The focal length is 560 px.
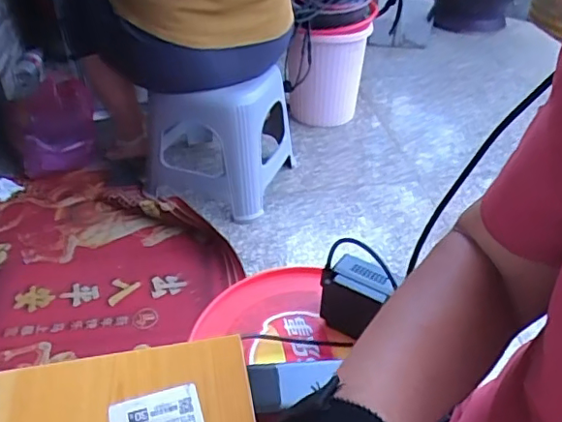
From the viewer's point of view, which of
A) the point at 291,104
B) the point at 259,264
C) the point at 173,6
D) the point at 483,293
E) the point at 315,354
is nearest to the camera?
the point at 483,293

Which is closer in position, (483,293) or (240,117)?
(483,293)

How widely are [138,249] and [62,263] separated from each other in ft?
0.519

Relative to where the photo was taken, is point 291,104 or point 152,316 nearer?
point 152,316

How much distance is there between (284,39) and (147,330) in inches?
28.20

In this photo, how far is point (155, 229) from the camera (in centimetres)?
128.6

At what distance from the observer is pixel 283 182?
1442 mm

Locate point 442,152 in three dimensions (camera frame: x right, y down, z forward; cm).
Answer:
(45.6, -16.6, 158.9)

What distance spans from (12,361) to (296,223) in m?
0.657

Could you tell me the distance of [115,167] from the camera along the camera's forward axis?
150.1 cm

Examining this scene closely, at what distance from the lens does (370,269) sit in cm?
61.1

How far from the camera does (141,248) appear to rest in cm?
124.0

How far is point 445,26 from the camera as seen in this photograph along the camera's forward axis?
233.7 centimetres

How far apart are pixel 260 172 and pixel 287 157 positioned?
144mm

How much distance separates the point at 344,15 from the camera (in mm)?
1495

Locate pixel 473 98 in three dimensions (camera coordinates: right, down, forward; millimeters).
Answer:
(625, -367, 1828)

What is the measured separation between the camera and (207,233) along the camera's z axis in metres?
1.229

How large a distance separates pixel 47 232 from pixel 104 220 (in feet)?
0.406

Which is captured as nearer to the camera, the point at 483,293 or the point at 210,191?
the point at 483,293

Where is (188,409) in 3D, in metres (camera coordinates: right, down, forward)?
(-0.062, 0.134, 0.379)

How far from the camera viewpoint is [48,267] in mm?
1184

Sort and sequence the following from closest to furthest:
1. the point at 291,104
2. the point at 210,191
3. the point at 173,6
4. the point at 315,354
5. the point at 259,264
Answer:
the point at 315,354 → the point at 173,6 → the point at 259,264 → the point at 210,191 → the point at 291,104

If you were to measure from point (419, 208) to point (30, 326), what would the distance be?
88.5cm
